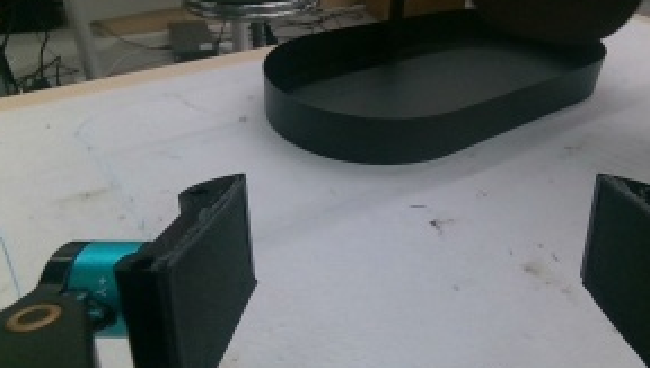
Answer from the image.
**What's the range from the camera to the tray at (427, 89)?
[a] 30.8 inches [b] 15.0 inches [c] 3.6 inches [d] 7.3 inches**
b

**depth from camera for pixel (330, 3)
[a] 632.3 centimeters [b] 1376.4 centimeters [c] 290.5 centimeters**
c

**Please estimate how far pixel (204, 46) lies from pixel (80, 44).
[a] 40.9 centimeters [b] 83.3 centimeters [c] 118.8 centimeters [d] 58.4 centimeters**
d

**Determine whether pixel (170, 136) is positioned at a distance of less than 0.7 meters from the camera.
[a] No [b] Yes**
b

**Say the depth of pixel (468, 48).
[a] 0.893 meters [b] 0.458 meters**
b

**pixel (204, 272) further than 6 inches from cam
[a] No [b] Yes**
a

